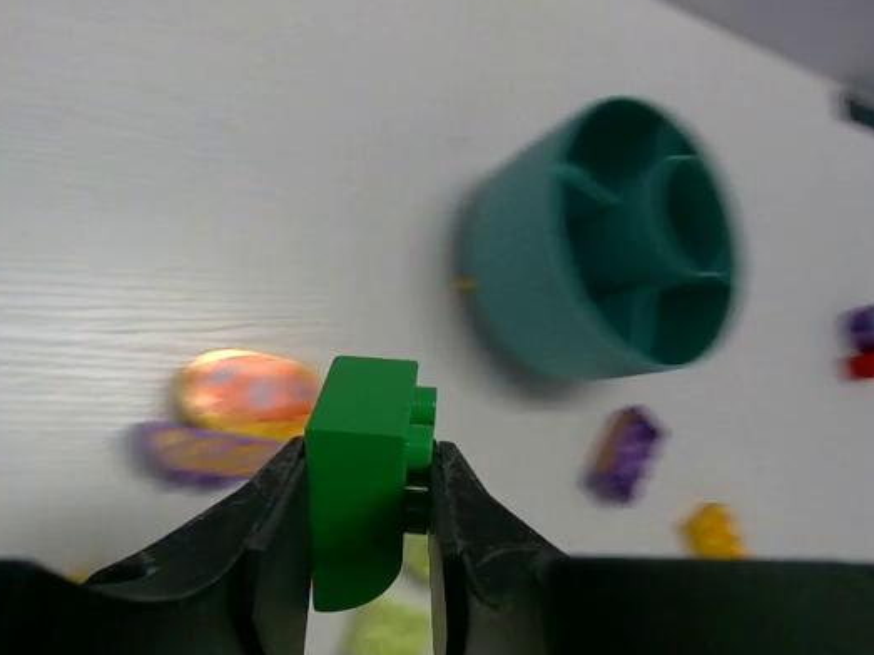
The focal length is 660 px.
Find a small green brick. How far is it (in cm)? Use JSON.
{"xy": [388, 634], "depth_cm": 32.7}
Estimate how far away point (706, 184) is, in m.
0.342
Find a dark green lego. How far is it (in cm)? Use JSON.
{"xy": [370, 431], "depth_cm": 12.4}
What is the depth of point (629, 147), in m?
0.380
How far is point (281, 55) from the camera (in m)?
0.353
